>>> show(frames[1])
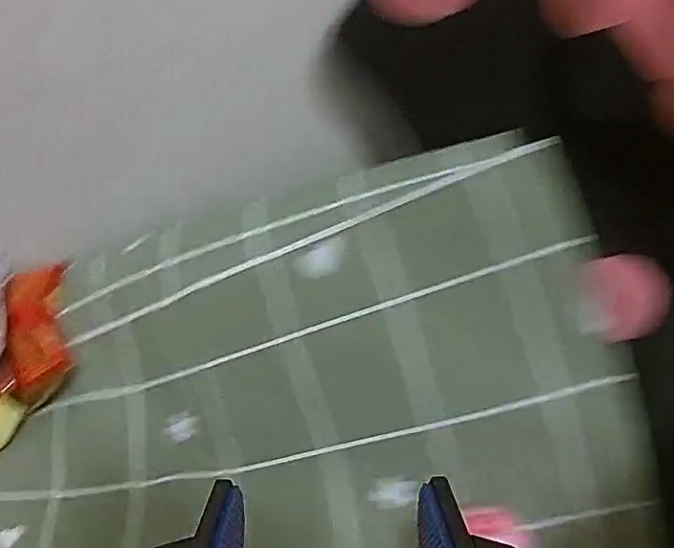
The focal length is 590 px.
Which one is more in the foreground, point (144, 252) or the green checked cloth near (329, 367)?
The green checked cloth near (329, 367).
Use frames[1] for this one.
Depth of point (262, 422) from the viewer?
About 253 millimetres.
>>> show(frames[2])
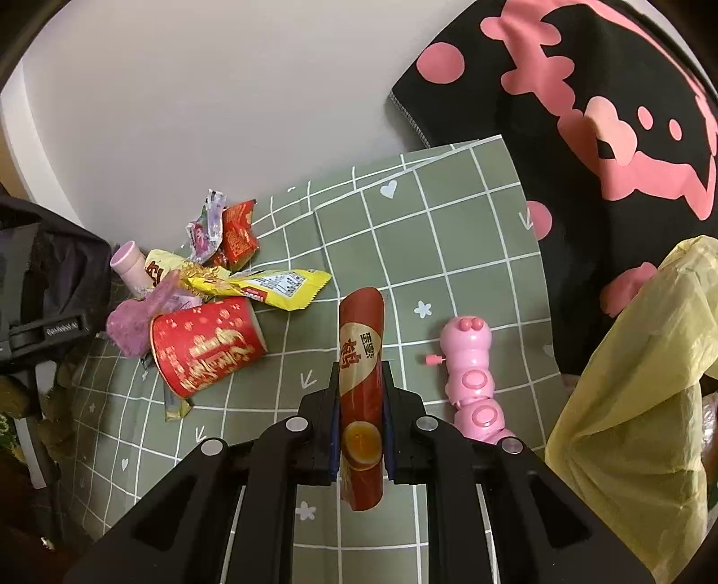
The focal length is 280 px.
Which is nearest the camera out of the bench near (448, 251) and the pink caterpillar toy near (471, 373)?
The pink caterpillar toy.
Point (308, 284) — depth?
About 229 millimetres.
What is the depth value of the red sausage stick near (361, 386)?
About 90 millimetres.
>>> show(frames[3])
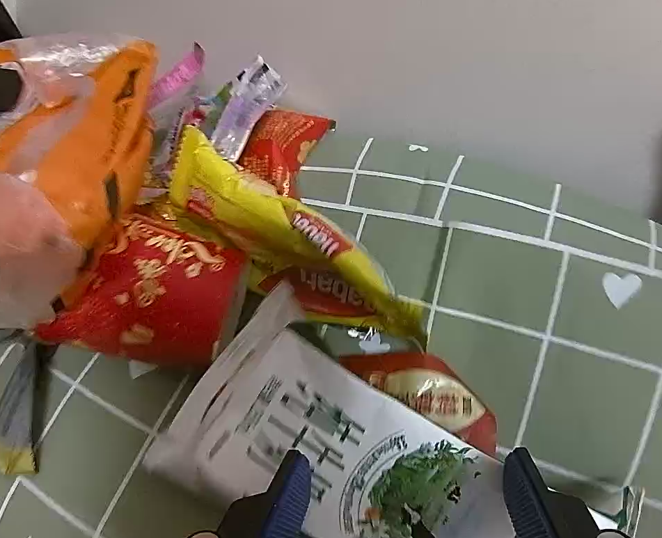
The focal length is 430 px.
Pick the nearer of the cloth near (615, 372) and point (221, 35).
The cloth near (615, 372).
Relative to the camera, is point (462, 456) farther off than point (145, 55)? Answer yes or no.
No.
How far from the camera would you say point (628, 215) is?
About 162 millimetres.
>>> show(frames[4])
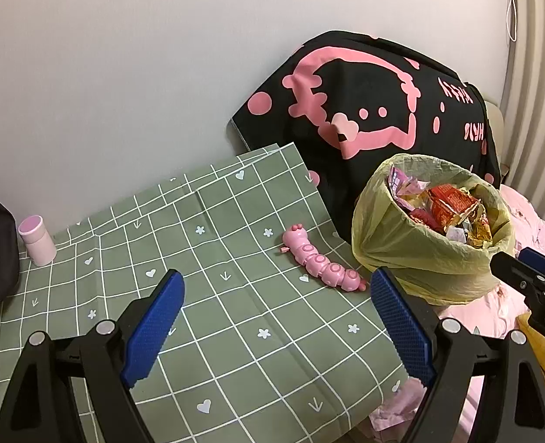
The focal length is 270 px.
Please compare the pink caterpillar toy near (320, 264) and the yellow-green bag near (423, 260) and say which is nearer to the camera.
The yellow-green bag.
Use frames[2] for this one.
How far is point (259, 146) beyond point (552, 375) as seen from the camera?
About 75 millimetres.
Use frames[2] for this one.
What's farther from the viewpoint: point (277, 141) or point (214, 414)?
Point (277, 141).
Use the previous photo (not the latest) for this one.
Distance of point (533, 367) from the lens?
About 148 millimetres.
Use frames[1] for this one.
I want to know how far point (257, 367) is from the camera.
About 253 millimetres.
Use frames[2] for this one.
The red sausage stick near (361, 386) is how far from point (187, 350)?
About 150 millimetres.
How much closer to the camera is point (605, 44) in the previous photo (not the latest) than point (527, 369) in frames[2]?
34 millimetres.
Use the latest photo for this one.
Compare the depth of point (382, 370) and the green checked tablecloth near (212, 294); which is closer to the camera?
Point (382, 370).
